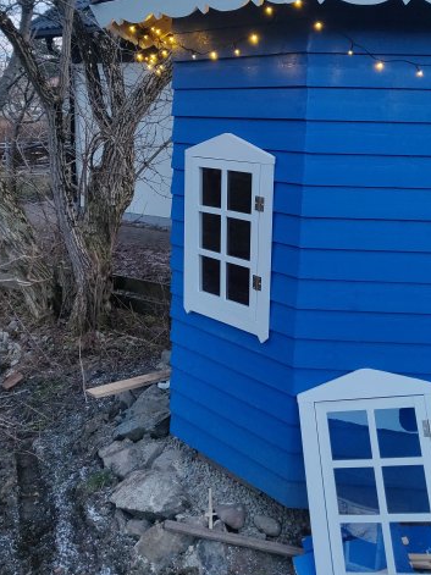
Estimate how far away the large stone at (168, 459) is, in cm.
377.1
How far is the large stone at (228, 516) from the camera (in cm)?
323.6
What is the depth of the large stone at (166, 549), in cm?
311.9
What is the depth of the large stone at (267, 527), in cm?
319.7
